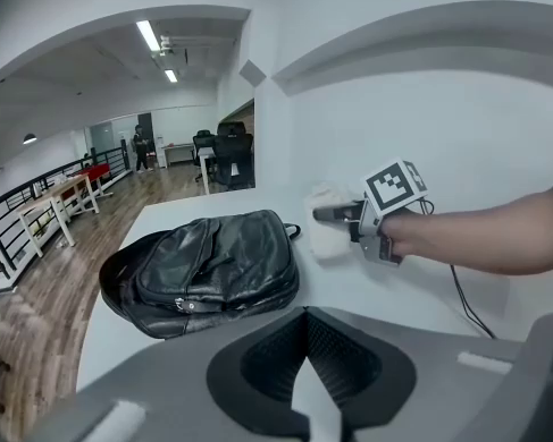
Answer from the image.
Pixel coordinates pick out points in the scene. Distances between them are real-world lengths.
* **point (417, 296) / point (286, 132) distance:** 1487 mm
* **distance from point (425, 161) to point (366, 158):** 291 mm
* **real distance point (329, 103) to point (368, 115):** 311 mm
